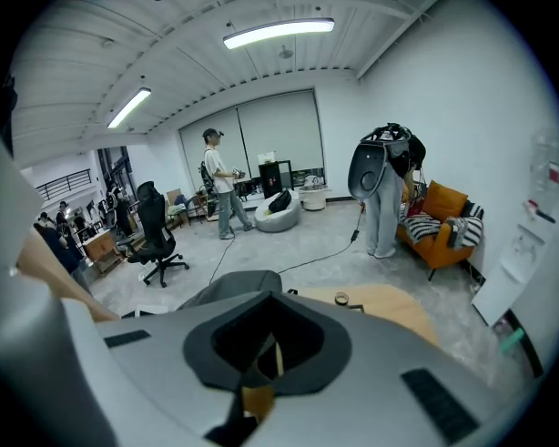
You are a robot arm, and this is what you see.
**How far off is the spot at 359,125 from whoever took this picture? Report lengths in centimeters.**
217.2 cm

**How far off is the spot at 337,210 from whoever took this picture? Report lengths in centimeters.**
240.6 cm

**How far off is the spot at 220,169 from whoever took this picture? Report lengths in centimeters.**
164.8 cm

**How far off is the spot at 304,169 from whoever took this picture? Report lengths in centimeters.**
281.8 cm

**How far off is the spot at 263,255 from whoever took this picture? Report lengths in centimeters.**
154.5 cm

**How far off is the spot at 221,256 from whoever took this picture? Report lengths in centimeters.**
163.7 cm

